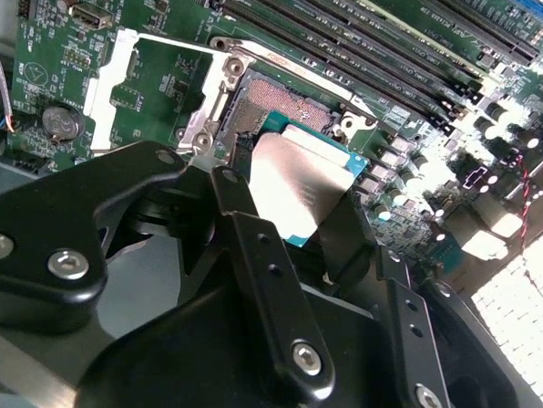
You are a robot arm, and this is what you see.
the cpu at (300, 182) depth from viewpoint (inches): 5.8
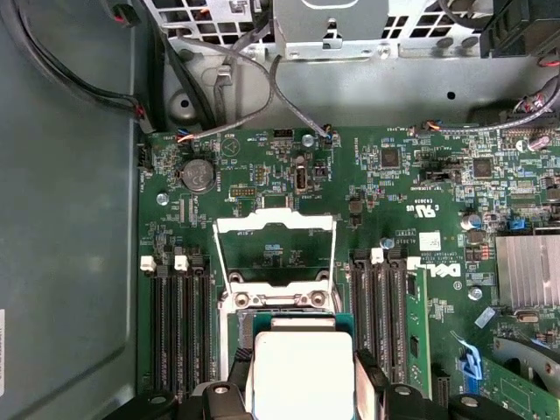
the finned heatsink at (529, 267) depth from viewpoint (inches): 7.9
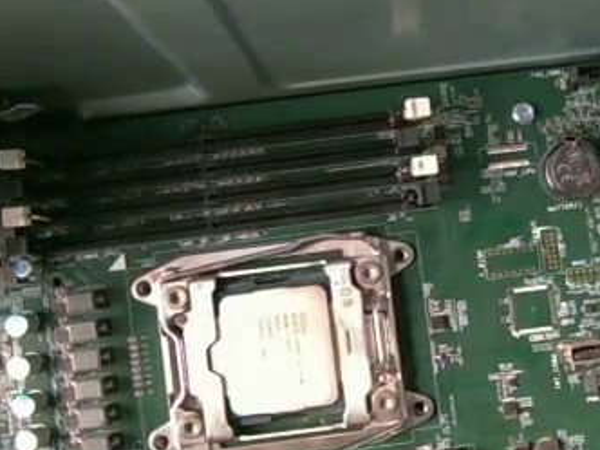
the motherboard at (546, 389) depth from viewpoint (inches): 9.9
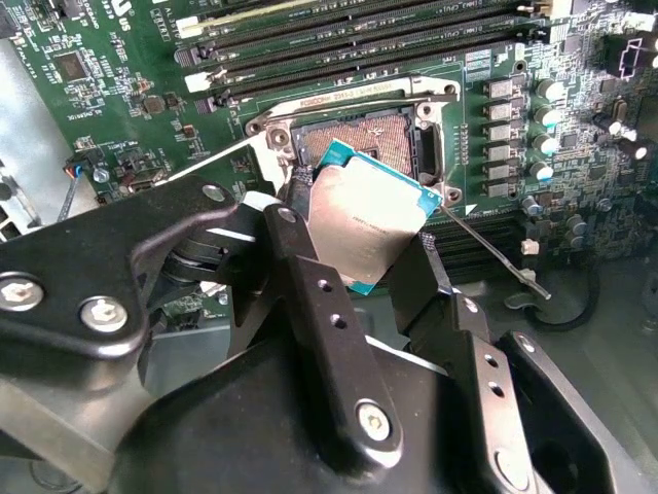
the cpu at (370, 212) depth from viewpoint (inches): 5.7
